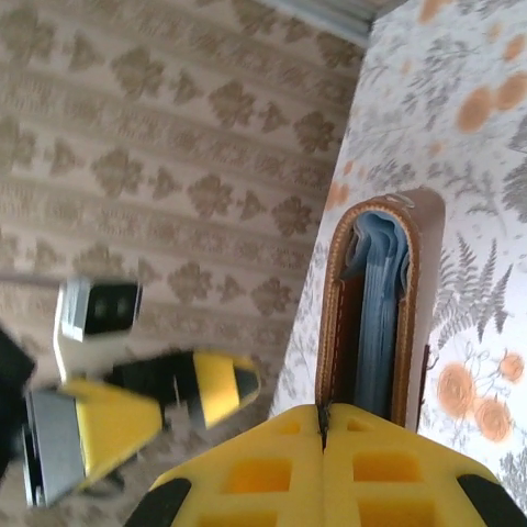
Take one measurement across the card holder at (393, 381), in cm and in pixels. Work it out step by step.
Real size ~ 4.6 cm
Edges: (367, 404), (390, 195)
Size in pixels = sqrt((390 - 367)**2 + (404 - 195)**2) = 210 px
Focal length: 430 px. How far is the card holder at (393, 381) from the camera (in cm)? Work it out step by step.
Depth = focal length * real size / size in pixels = 430 * 4.6 / 210 = 9.4 cm
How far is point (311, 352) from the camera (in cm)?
59.0
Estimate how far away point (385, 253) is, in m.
0.094
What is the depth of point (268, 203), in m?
0.699
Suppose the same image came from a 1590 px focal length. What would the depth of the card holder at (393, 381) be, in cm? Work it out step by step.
Depth = focal length * real size / size in pixels = 1590 * 4.6 / 210 = 34.8 cm
